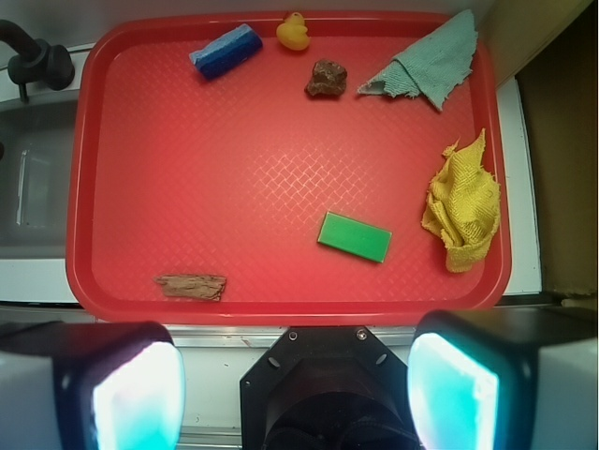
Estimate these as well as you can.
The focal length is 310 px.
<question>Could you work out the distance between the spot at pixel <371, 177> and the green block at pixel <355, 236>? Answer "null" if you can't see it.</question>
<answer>Estimated: 0.061 meters.</answer>
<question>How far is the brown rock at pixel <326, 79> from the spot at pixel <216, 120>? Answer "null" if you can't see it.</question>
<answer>Roughly 0.115 meters in a straight line.</answer>
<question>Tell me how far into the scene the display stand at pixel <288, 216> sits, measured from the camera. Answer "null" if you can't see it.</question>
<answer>null</answer>
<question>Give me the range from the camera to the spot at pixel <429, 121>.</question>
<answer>About 0.300 meters from the camera.</answer>
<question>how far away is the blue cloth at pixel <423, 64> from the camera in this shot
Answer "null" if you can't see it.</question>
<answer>0.286 meters, roughly.</answer>
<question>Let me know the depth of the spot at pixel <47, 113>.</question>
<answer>That's 0.329 meters.</answer>
